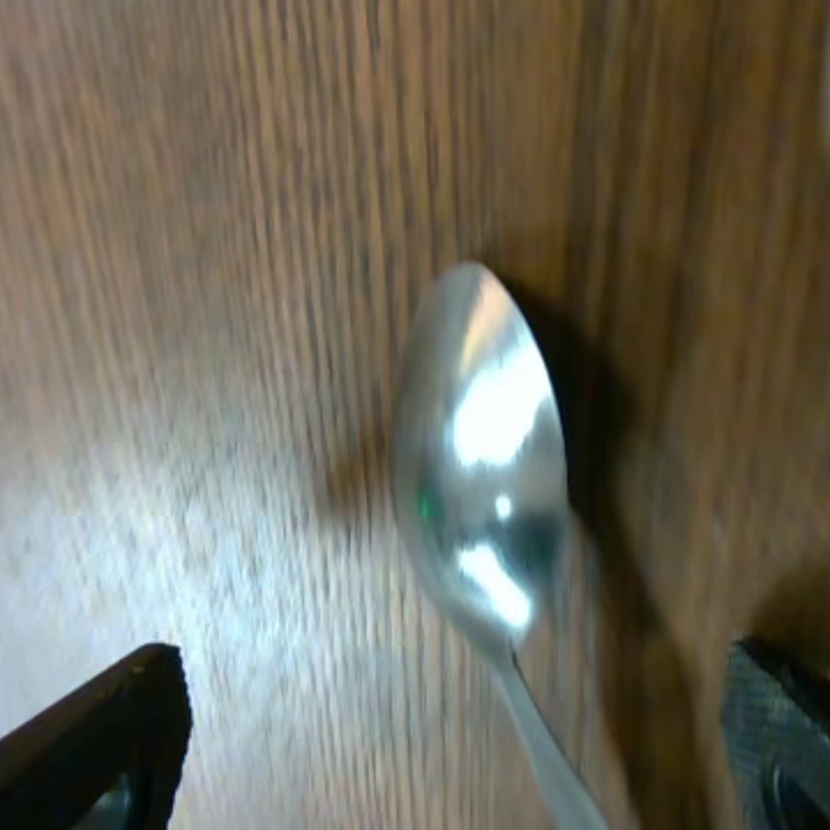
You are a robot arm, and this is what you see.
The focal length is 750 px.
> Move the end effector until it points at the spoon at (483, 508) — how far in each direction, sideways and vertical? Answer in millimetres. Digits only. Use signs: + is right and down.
(3, -26)
